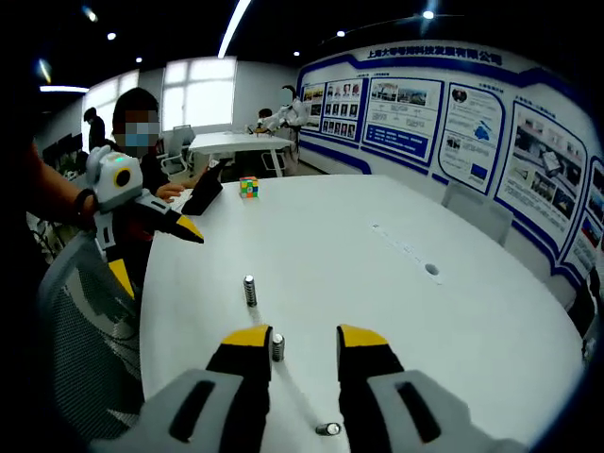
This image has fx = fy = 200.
Operator: Give the depth of pixel column 383, row 165 relative to the camera. Answer in a sentence.
Robot: In camera coordinates, pixel column 383, row 165 has a depth of 8.0 feet.
Operator: Please report the distance between the lens and pixel column 298, row 318. Answer in a sentence.
Robot: Looking through the camera, pixel column 298, row 318 is about 0.9 feet away.
Operator: Estimate the distance between the camera and pixel column 381, row 89. Answer in a sentence.
Robot: In this image, the depth of pixel column 381, row 89 is roughly 6.7 feet.
Operator: Camera-to-pixel column 260, row 148 range? Answer in a sentence.
Robot: The distance between the lens and pixel column 260, row 148 is 6.5 feet.
Operator: Find the depth of pixel column 423, row 291. Answer in a sentence.
Robot: Pixel column 423, row 291 lies at roughly 1.1 feet from the camera.
Operator: Work out how far pixel column 371, row 156 is from the camera's viewpoint. Tell me briefly.
Robot: The depth of pixel column 371, row 156 is 8.5 feet.
Operator: camera to pixel column 255, row 84 distance pls
Answer in a sentence.
Robot: From where the picture was taken, pixel column 255, row 84 is about 11.4 feet away.
